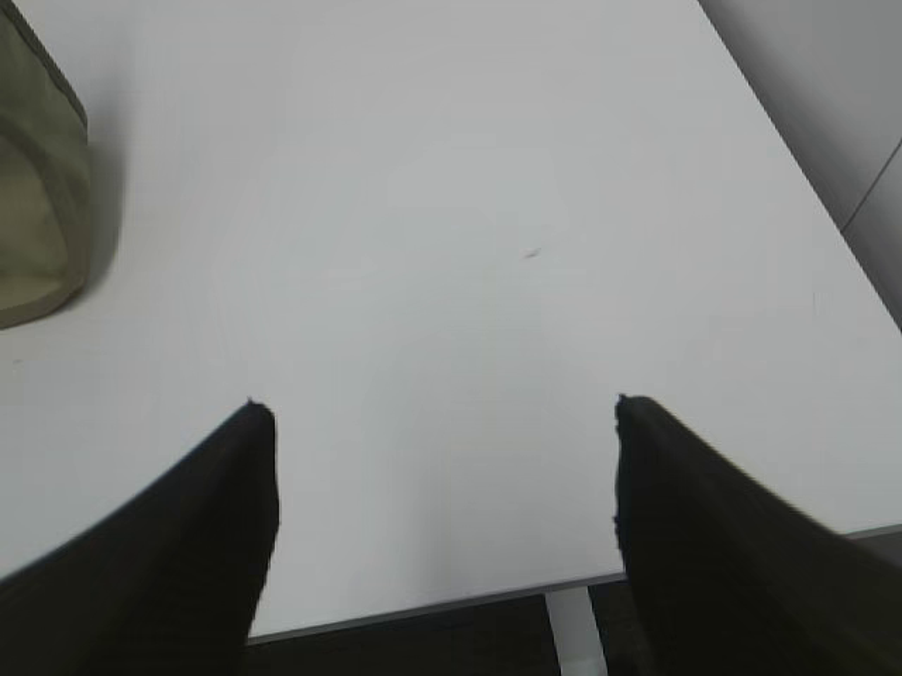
Which way, and how far, should the hand shift sideways to be centered on the bag located at x=45, y=169? No need to be exact. Answer: 8 inches left
Determine if the end effector, advanced 30 inches along its pointing direction, would still be short of the zipper located at x=61, y=83. Answer: No
How much should the claw move across and up or down to aim at the zipper located at x=61, y=83? No need to be exact. Answer: 9 inches left, 1 inch up
Approach-axis distance from fingertips to the bag located at x=45, y=169, please. No need to be exact. Answer: 11 inches
